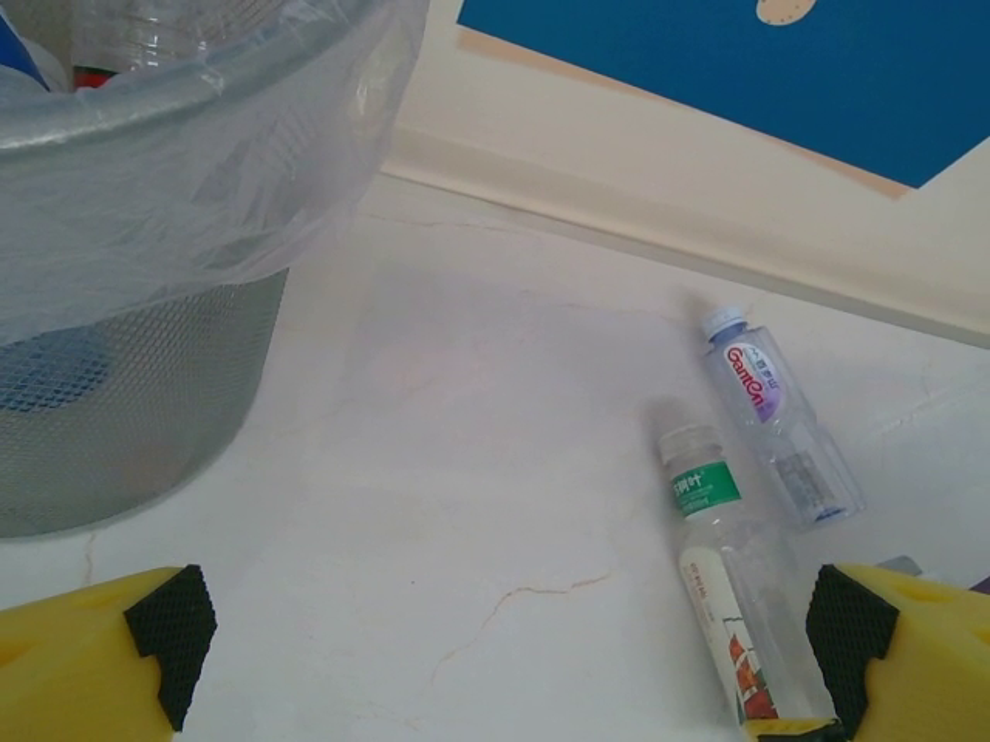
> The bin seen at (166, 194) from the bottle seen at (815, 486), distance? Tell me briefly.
About 45 cm, straight-line.
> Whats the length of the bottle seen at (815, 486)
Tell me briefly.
Approximately 18 cm.
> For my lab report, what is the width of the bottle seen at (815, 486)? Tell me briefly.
Roughly 5 cm.
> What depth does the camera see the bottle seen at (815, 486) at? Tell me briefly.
I'd say 44 cm.
